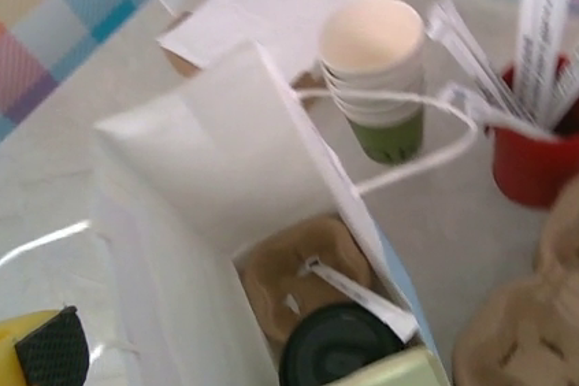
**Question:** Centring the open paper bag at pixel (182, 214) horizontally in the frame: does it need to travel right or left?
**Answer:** right

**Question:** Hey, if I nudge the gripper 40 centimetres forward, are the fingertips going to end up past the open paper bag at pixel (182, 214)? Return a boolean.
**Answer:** true

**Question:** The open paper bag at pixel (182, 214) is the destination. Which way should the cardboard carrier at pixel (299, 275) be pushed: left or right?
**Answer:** left

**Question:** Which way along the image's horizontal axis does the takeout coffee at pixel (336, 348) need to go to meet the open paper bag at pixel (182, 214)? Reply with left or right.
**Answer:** left

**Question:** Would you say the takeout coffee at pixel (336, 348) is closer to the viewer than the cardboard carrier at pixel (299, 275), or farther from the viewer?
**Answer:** closer

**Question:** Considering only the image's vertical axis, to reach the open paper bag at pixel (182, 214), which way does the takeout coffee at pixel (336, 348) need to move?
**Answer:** up

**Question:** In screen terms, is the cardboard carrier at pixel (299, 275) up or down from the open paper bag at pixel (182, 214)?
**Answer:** down

